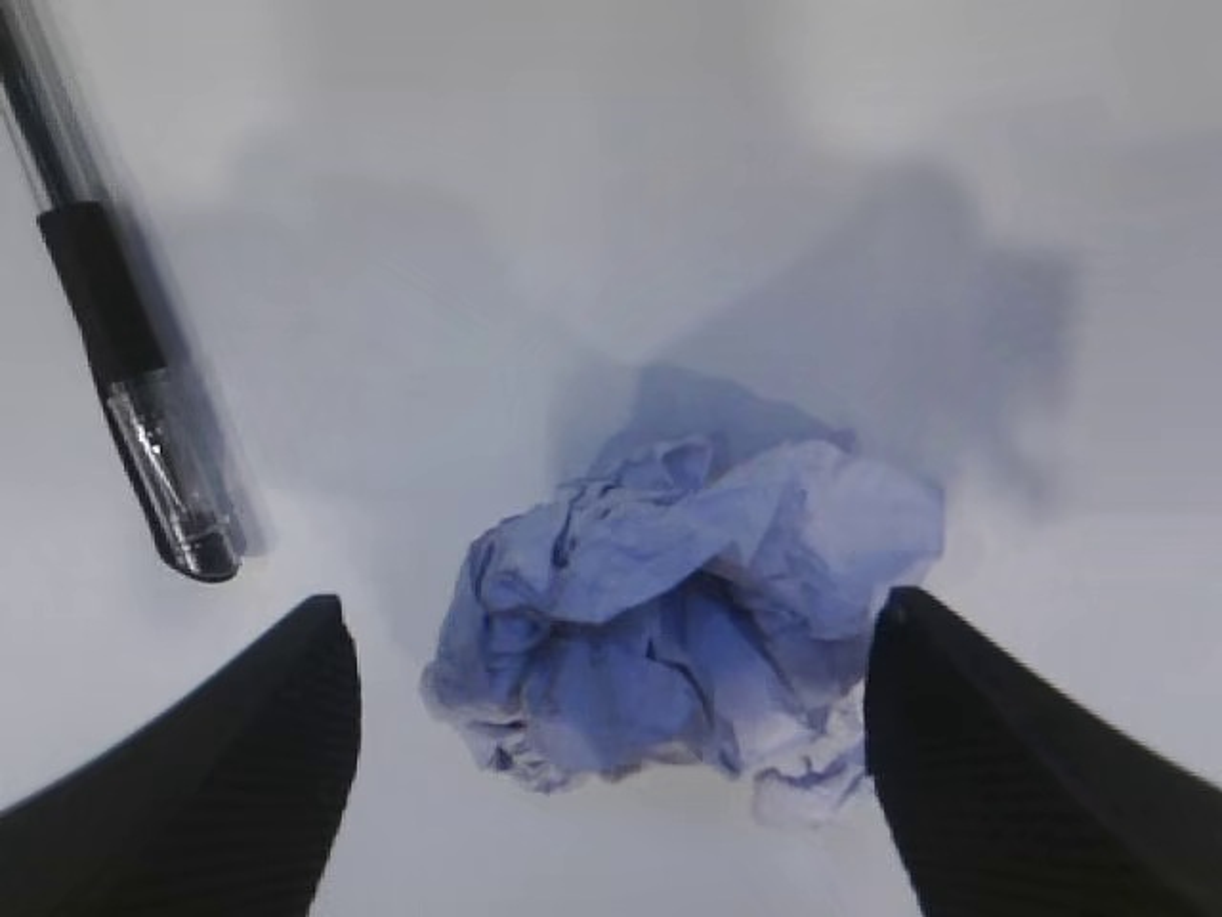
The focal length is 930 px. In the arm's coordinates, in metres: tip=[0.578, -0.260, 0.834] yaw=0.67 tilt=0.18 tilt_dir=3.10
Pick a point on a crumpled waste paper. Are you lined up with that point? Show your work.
Crumpled waste paper: at (688, 612)
Going straight down, the gripper lands at: (605, 619)
Gap right in the image ~ 0.011 m
Gap up in the image ~ 0.001 m
Image right, in the arm's axes = (cos(yaw), sin(yaw)) = (cos(0.67), sin(0.67)) = (0.784, 0.621)
Image up, in the arm's axes = (-sin(yaw), cos(yaw)) = (-0.621, 0.784)
Move = gap right * image right + gap up * image up = 0.011 * (0.784, 0.621) + 0.001 * (-0.621, 0.784) = (0.008, 0.008) m
New position = tip + move = (0.578, -0.260) + (0.008, 0.008) = (0.586, -0.252) m
Length of the move = sqrt(0.008**2 + 0.008**2) = 0.011 m
Lined up (within 0.02 m)? 0.011 < 0.02, so yes
